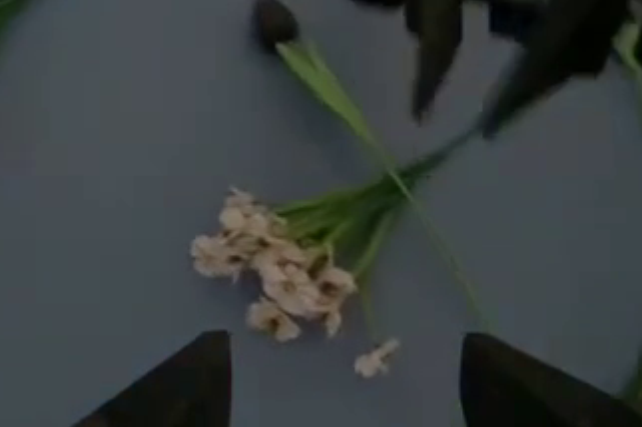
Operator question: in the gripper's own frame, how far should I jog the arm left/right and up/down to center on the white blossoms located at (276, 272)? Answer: 2.3 cm to the left; 9.4 cm down
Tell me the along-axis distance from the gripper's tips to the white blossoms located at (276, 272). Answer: 28.0 cm
